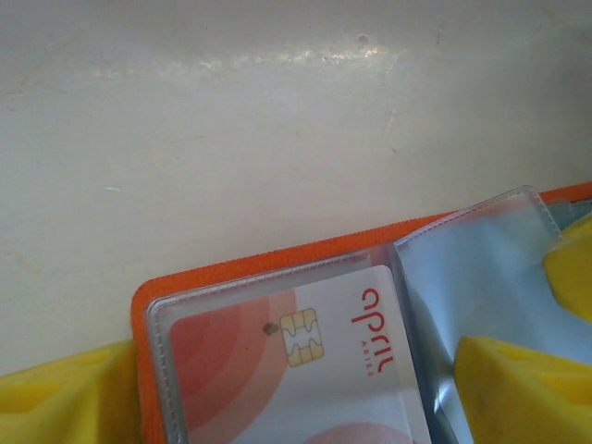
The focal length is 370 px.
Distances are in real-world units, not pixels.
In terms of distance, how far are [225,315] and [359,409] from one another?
0.038 m

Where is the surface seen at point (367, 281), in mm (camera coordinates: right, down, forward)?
(18, 15, 90)

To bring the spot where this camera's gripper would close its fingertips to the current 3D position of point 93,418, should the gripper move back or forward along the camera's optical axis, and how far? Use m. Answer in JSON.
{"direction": "back", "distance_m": 0.023}

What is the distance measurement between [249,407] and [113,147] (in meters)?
0.075

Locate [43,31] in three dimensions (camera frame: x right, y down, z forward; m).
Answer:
(-0.069, -0.052, 0.098)

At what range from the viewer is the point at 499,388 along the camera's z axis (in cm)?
7.3

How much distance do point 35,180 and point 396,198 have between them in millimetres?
99

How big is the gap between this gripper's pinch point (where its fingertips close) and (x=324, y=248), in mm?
29

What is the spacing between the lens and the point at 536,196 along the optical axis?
0.102m

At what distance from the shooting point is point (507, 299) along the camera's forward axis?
0.095 m

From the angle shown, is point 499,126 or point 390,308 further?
point 499,126

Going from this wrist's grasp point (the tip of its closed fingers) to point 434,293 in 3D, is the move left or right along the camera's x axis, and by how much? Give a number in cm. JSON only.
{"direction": "right", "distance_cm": 3.4}

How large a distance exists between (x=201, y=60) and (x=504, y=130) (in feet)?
0.312

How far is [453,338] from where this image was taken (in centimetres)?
9.2

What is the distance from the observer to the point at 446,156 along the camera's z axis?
0.110 metres

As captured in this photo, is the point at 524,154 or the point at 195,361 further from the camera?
the point at 524,154

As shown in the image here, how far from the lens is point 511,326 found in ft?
0.310

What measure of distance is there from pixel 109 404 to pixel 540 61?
0.156 meters

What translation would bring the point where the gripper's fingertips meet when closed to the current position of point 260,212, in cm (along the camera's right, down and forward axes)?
(-1.2, -3.7, 0.8)

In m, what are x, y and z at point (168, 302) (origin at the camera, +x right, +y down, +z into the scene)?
(-0.032, 0.020, 0.090)

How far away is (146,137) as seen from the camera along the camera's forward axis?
3.91 inches

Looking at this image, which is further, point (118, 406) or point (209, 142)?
point (209, 142)

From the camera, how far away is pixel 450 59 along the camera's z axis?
0.373 feet

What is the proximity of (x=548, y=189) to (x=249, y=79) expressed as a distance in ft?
0.324

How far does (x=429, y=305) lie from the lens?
0.303 feet
